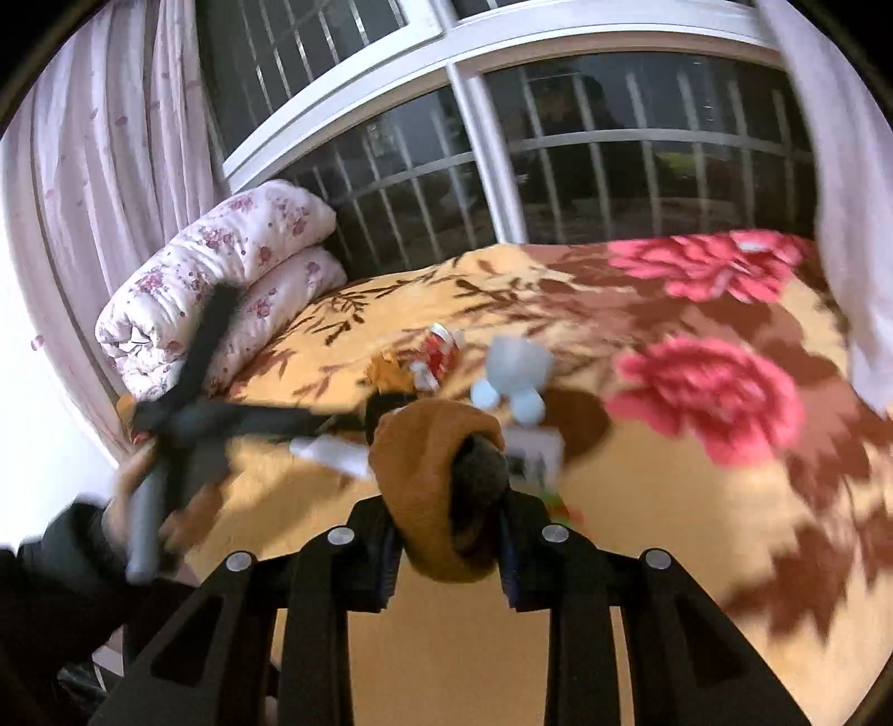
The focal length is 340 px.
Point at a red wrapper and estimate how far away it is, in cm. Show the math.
Location: (438, 351)
Edge pixels: (419, 350), (452, 368)
Size in the image = √((452 - 419)² + (368 - 350)²) = 38 px
Physical size ≈ 4.2 cm
Distance from the camera = focal length × physical size / size in the image = 340 × 4.2 / 38 = 37.6 cm
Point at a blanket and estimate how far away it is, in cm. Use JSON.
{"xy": [609, 306], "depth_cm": 40.6}
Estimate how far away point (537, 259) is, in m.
0.565
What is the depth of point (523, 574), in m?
0.073
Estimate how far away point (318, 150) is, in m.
0.759
